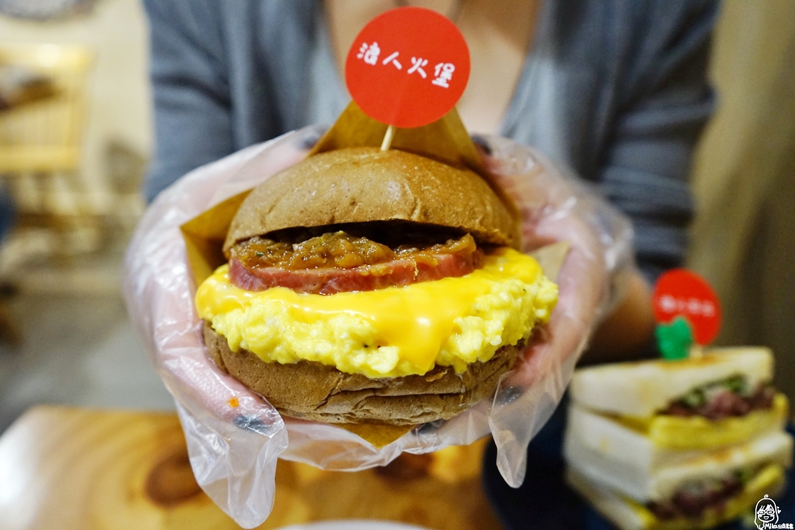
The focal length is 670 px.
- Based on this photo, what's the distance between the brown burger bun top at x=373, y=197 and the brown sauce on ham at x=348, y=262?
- 0.024 m
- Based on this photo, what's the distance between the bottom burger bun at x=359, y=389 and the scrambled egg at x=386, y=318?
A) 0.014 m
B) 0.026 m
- B)
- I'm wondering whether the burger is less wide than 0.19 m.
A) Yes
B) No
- A)
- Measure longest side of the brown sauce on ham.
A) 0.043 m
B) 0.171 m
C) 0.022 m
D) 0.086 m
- D)
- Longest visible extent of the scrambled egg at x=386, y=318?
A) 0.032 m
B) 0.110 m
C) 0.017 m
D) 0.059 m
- B)
